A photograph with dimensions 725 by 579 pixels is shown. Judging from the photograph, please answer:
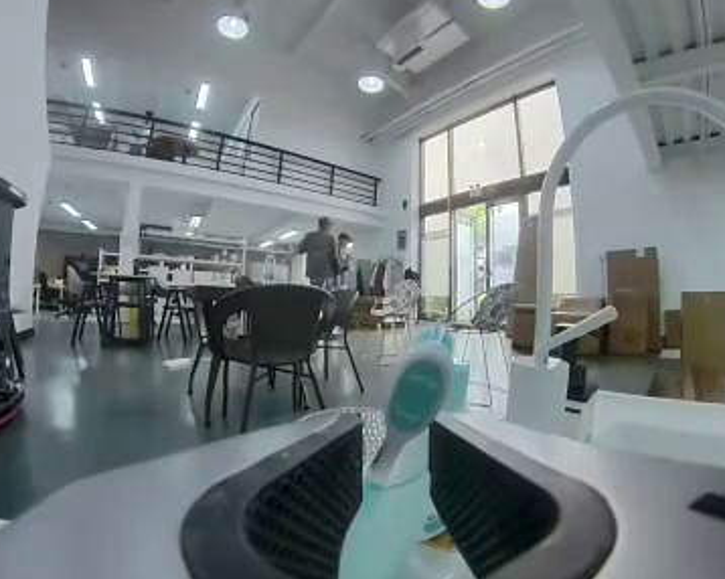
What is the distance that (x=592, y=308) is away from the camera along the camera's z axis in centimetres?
305.6

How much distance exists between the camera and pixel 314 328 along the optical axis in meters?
1.253

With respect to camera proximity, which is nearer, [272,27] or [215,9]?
[215,9]

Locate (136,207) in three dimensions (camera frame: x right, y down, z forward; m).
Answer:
(-3.474, -1.177, 4.065)

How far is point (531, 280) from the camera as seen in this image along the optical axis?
3.977 metres

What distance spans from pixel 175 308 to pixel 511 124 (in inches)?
232.51

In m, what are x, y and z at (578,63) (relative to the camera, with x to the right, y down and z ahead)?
(3.227, -3.408, 3.233)

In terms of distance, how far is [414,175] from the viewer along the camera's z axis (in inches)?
231.50

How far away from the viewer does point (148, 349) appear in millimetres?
2746

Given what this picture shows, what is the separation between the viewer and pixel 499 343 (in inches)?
147.72

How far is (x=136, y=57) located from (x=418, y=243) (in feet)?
19.878

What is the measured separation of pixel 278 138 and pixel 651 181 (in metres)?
6.147

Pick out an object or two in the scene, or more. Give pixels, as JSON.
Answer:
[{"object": "teal toothbrush", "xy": [414, 389]}]

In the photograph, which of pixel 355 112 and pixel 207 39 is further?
pixel 355 112

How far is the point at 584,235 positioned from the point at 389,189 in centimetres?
401.4

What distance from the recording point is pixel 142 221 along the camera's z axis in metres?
4.490

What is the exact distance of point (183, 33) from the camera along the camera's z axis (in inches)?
145.25

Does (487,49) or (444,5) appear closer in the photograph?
(444,5)
